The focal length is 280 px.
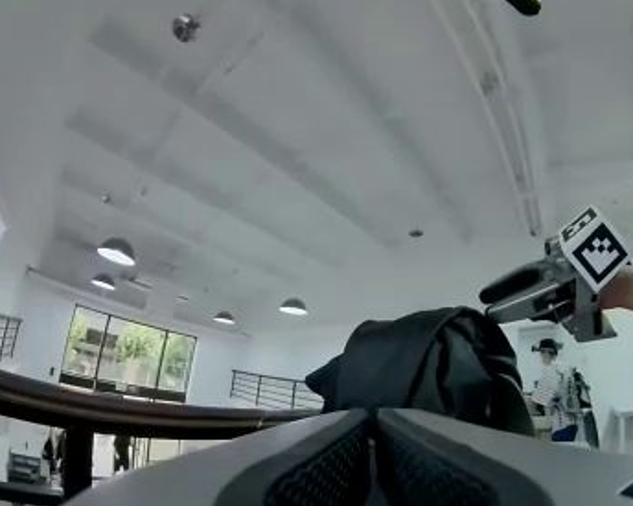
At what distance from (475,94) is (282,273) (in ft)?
17.475

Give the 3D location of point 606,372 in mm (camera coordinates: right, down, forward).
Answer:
(3757, 1544, 2249)

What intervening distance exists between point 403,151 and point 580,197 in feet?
8.276

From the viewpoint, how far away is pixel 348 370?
0.345m

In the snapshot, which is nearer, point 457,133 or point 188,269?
point 457,133

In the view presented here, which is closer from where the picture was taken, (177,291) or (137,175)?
(137,175)

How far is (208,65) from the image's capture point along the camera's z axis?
2501 mm

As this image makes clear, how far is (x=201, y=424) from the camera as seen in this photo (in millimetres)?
600

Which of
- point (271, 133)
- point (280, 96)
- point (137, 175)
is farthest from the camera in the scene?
point (137, 175)

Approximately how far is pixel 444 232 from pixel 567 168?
7.431 feet

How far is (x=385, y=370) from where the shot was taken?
308 mm

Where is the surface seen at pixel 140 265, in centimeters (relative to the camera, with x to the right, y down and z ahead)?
(-409.1, 24.1, 612.4)

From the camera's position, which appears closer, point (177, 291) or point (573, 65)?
point (573, 65)

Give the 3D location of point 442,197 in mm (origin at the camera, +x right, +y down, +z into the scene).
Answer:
(1751, -810, 3636)

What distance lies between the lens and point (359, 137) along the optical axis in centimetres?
308.9

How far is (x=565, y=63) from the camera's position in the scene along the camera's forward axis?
1502mm

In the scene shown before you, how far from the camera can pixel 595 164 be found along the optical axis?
218.9cm

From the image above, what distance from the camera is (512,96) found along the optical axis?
184.5 cm

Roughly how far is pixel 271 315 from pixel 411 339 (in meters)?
7.407

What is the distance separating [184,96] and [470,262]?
15.483ft

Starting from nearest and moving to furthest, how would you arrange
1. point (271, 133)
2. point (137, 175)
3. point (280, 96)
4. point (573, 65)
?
point (573, 65) → point (280, 96) → point (271, 133) → point (137, 175)

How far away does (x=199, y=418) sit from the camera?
1.993 feet

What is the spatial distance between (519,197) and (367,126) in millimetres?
2091
